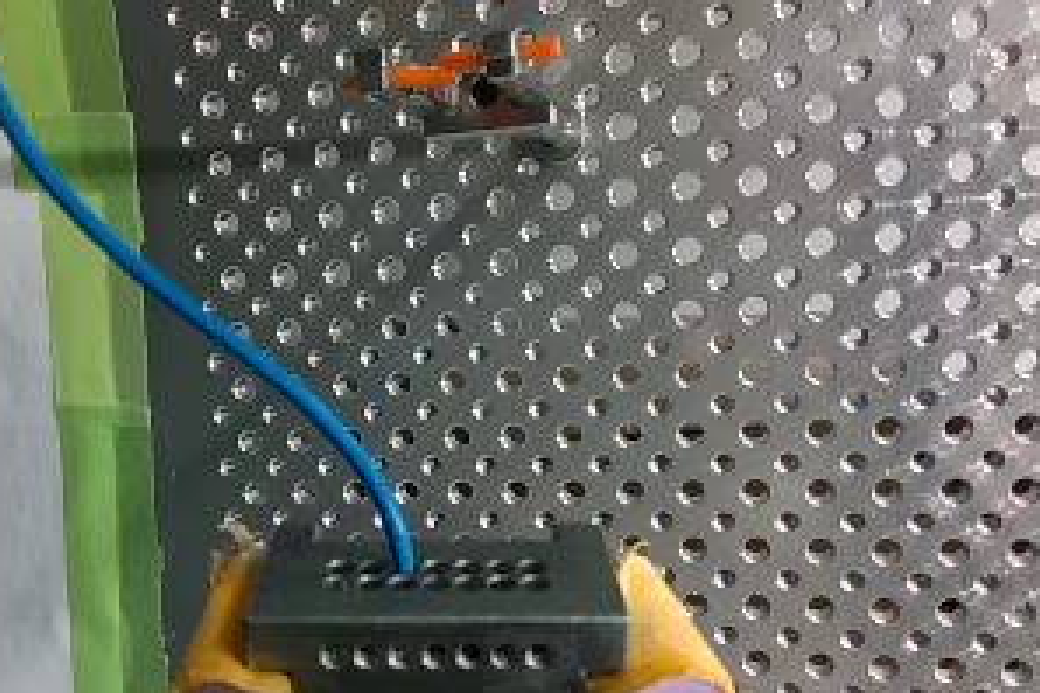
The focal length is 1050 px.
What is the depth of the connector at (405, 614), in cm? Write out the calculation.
True span ≈ 3.9 cm
Opposite edges: (250, 614), (625, 614)
Span in pixels = 625 − 250 = 375 px
Depth = focal length × true span ÷ span in pixels = 1050 × 3.9 ÷ 375 = 10.9 cm
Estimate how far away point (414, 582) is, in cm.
11.6
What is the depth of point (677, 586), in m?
0.365
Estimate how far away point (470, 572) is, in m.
0.119
